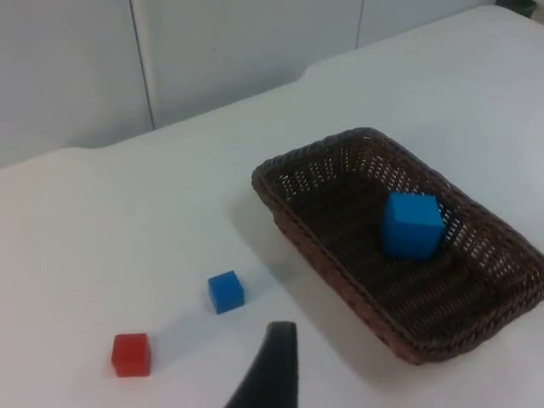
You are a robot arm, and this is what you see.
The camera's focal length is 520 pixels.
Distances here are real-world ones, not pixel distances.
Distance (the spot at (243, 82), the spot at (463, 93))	353 millimeters
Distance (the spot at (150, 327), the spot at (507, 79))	705 millimeters
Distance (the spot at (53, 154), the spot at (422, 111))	538 millimeters
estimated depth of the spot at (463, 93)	840 millimeters
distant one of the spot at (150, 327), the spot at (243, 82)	the spot at (243, 82)
